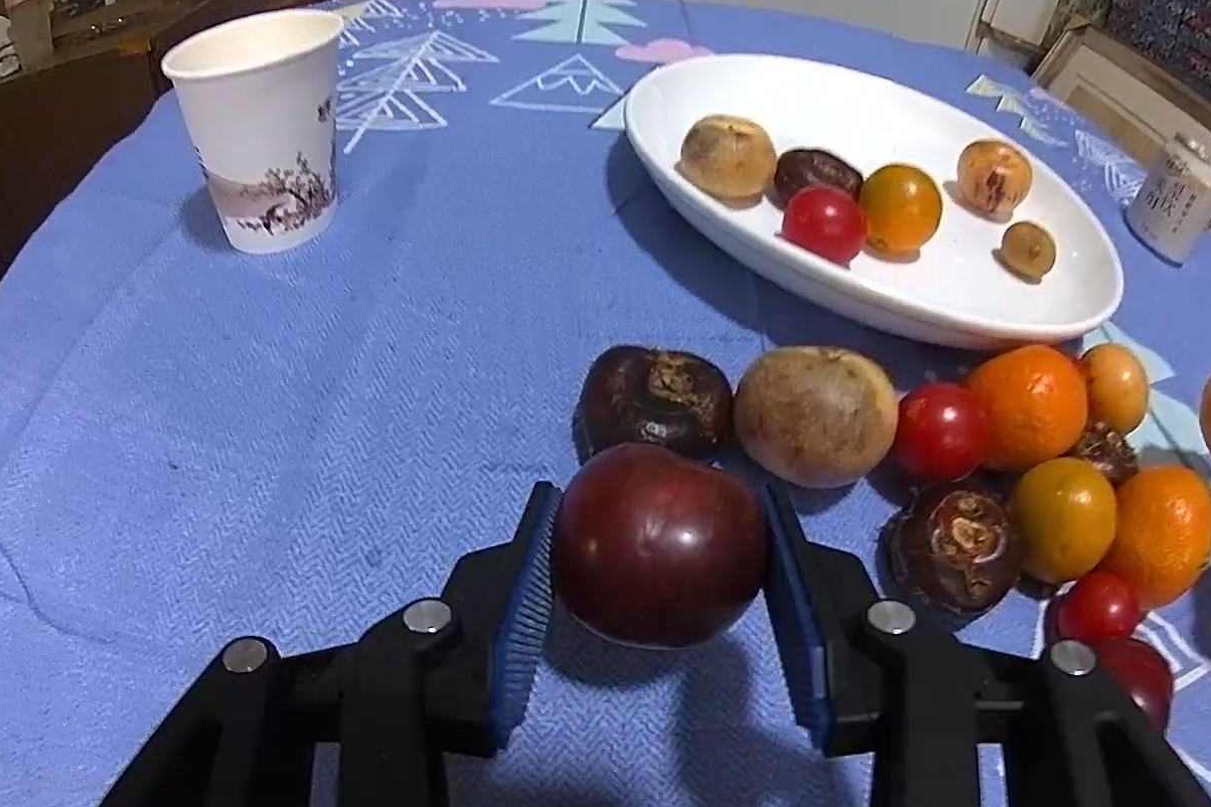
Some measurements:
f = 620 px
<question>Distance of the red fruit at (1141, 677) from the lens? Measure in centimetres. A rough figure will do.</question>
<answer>approximately 10 cm</answer>
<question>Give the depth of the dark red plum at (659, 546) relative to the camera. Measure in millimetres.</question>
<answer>approximately 96 mm</answer>
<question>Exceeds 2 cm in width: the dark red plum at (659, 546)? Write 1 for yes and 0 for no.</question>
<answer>1</answer>
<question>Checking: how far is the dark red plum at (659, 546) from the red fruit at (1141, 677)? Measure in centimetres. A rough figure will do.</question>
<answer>approximately 13 cm</answer>
